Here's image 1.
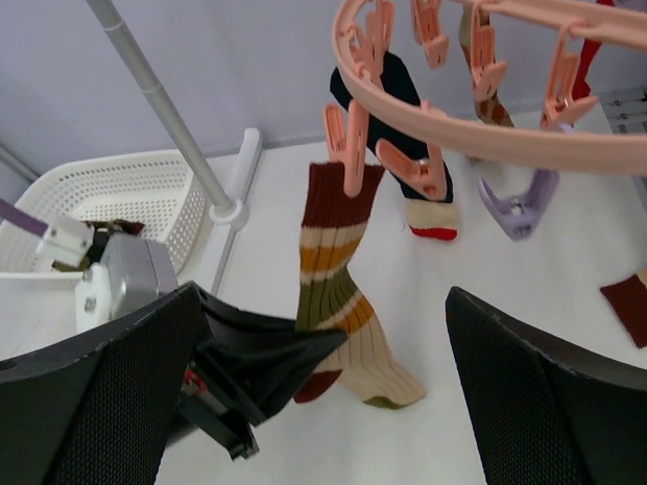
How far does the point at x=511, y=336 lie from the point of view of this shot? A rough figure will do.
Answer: around 10 cm
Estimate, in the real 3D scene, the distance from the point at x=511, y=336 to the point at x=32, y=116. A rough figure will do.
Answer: around 95 cm
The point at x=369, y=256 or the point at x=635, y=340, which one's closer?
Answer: the point at x=635, y=340
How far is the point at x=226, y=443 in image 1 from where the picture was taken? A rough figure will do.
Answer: around 24 cm
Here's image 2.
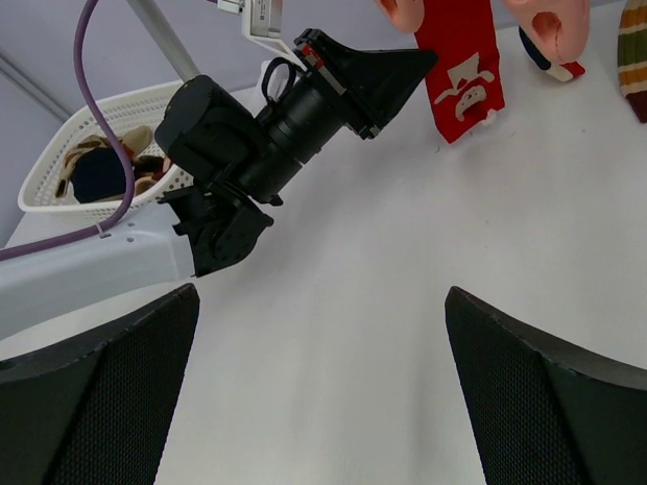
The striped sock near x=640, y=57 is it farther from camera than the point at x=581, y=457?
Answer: yes
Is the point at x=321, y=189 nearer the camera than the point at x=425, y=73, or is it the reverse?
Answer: the point at x=425, y=73
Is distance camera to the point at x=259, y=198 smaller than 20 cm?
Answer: no
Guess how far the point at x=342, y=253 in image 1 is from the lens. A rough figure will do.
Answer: around 25 cm
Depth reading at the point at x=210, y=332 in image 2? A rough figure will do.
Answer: around 48 cm
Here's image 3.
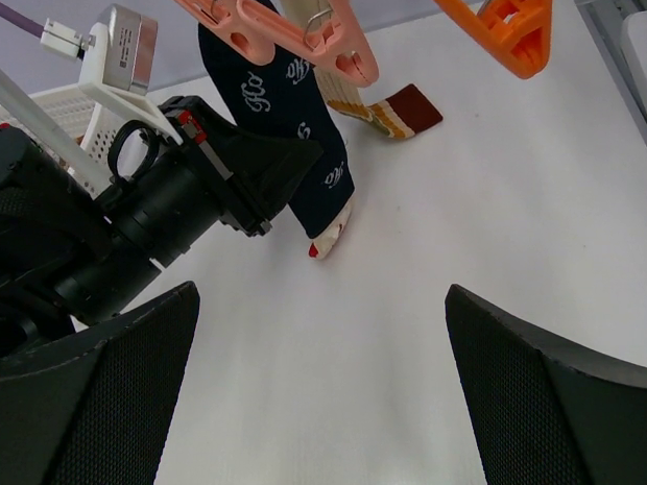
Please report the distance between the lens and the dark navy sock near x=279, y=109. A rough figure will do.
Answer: around 30 cm
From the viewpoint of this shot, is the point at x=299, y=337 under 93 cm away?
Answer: yes
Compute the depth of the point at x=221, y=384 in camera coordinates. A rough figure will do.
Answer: around 39 cm
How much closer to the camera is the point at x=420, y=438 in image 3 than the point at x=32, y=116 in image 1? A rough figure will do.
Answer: 46 cm
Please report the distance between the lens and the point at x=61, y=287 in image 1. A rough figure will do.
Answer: around 66 cm
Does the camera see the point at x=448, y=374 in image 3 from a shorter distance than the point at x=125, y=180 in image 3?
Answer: no
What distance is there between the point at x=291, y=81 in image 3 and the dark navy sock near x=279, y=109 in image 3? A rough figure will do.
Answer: around 2 cm
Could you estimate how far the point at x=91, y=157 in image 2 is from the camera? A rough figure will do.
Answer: around 60 cm
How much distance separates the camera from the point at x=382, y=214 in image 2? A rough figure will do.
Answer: around 47 cm
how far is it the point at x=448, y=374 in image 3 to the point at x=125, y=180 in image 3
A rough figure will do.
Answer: around 28 cm
